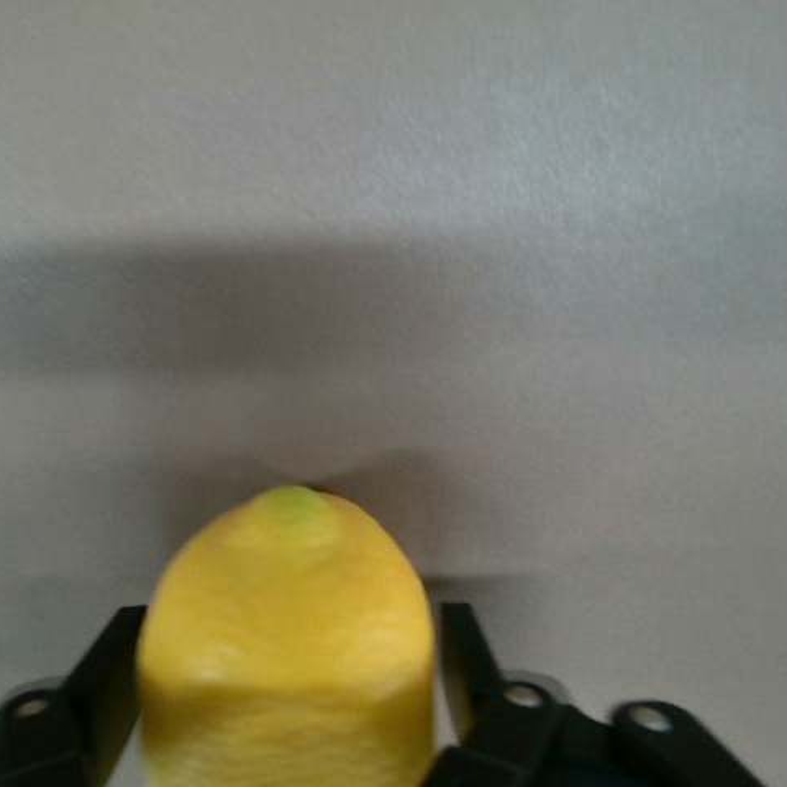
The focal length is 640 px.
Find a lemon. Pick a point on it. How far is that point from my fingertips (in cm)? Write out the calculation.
Where the fingertips would meet: at (295, 627), depth ≈ 16.4 cm
Lemon: at (287, 640), depth ≈ 11.6 cm
Forward = object depth − fingertip depth = 11.6 − 16.4 = -4.8 cm
Right of the fingertips ≈ 0.2 cm
Down from the fingertips ≈ -1.5 cm
Total distance = √(forward² + right² + down²) = √((-4.8)² + 0.2² + (-1.5)²) = 5.0 cm
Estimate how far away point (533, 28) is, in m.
0.132
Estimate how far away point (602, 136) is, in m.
0.136
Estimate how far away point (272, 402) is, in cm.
15.3
